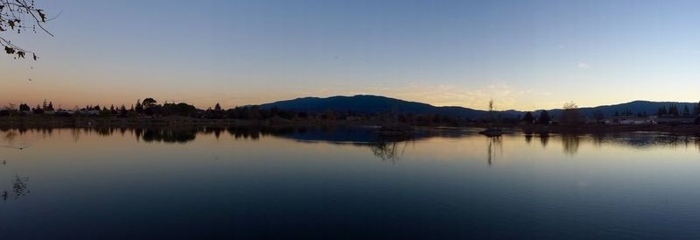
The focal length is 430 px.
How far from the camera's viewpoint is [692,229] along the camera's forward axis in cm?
953

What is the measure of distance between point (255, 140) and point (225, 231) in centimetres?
3024

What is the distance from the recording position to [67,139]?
35250mm

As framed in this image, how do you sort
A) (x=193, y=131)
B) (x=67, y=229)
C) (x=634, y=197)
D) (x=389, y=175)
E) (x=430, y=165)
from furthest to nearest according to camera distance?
(x=193, y=131), (x=430, y=165), (x=389, y=175), (x=634, y=197), (x=67, y=229)

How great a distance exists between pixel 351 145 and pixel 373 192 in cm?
1945

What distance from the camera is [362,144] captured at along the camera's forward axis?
116 feet

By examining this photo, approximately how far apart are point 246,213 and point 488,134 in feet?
167

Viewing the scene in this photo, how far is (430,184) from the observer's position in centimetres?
1496

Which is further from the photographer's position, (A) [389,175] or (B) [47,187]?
(A) [389,175]

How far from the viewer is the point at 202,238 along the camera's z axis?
8.19 meters

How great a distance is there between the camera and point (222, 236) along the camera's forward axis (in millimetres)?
8391

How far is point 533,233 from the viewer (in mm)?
8898

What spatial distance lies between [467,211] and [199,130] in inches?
2131

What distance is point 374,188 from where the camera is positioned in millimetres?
13914

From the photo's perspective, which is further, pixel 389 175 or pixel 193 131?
pixel 193 131

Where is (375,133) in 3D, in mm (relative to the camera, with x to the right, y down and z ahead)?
(3439, 1807, 57938)

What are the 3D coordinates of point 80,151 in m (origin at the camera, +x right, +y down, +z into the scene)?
(-15.45, 1.83, 24.97)

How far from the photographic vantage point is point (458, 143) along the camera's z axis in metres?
37.6

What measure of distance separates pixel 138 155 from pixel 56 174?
7.42 meters

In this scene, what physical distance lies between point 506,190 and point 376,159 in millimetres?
9323

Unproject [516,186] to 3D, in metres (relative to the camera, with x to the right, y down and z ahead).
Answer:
(5.73, 2.27, 14.96)

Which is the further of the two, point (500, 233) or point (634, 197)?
point (634, 197)

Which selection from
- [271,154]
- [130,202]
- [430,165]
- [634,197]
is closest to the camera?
[130,202]
